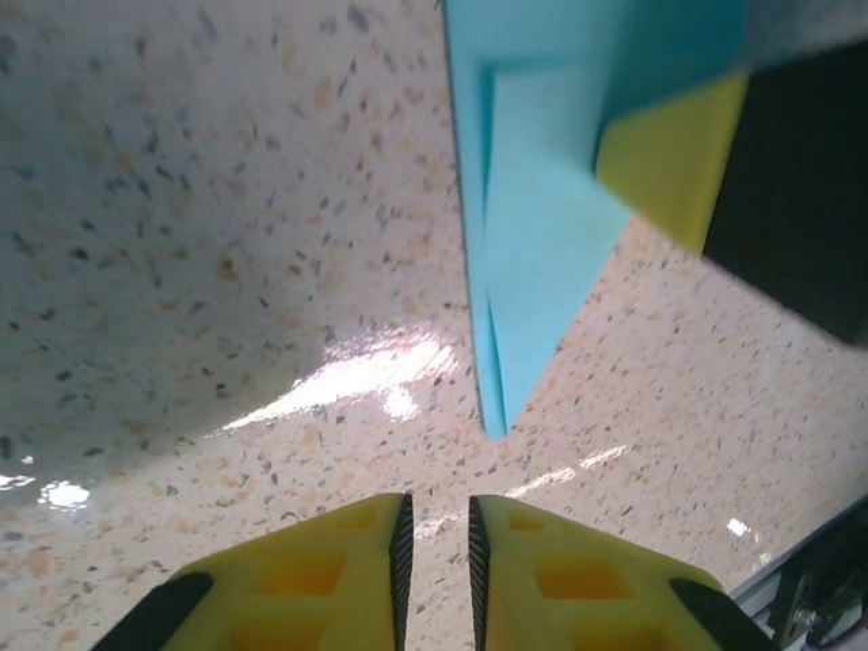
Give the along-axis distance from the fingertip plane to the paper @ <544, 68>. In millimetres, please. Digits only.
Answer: 66
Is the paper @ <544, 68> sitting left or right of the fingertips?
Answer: right
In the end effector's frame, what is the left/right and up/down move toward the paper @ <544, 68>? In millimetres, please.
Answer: 23 to the right / 70 up
